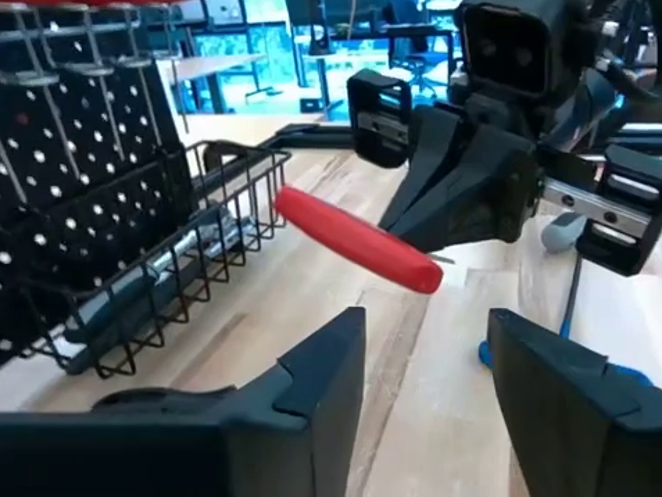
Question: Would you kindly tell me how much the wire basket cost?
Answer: The photo can't show its price.

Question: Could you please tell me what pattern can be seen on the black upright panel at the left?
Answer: Rows of small pale dots

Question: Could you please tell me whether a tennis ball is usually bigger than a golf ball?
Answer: Yes, a tennis ball is usually bigger than a golf ball.

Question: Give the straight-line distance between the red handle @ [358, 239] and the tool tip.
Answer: about 0.055 m

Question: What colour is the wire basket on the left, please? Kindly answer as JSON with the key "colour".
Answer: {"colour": "black"}

